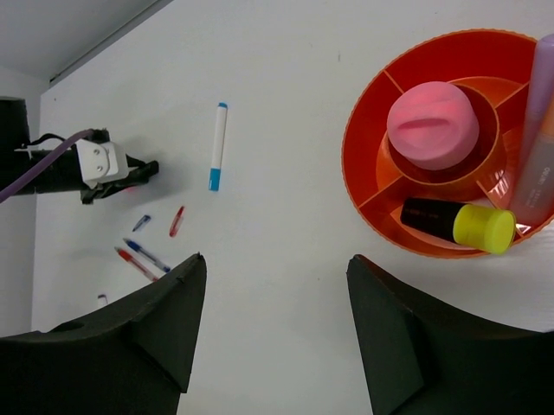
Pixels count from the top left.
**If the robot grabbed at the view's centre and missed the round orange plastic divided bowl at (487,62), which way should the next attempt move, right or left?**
right

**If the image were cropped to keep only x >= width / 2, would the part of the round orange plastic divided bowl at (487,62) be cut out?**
no

